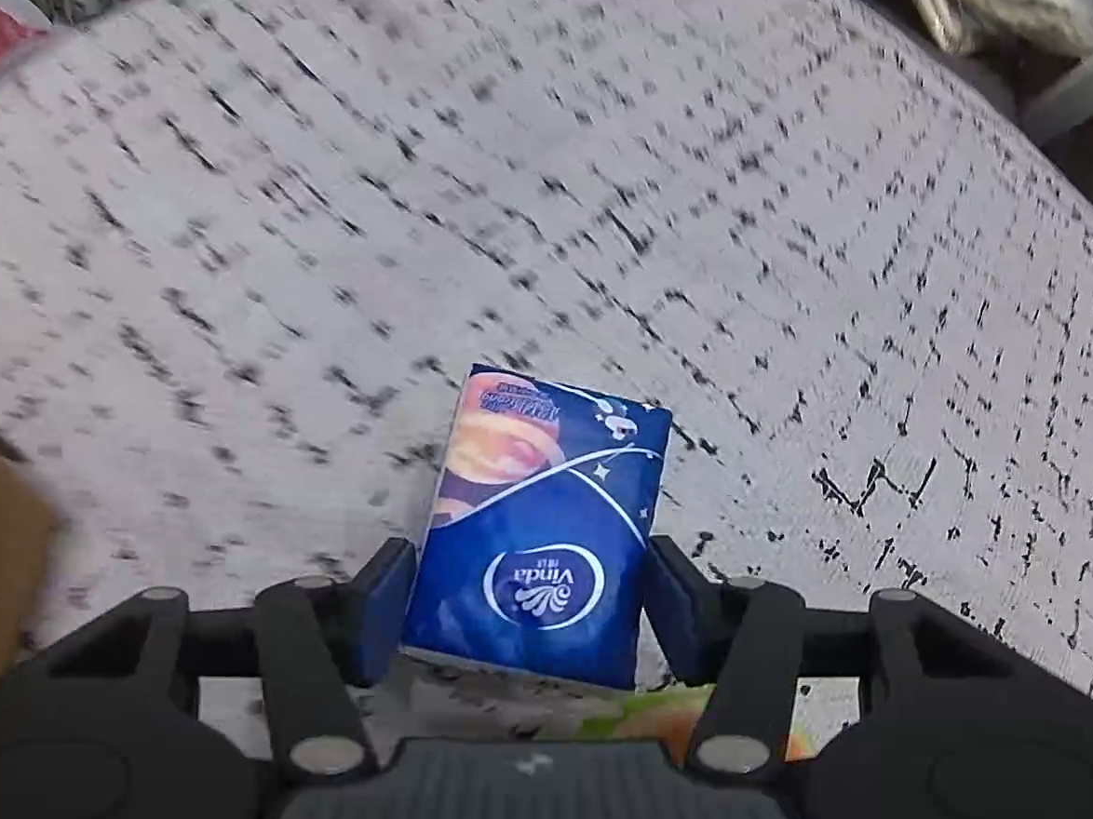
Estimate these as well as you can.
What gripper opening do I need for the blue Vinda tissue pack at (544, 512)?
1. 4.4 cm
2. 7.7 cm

1

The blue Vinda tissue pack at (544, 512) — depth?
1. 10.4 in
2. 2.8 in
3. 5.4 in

3

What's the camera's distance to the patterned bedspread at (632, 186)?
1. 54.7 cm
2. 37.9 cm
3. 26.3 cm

3

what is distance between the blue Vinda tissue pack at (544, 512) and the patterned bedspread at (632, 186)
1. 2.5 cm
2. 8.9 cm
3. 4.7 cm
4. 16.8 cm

4

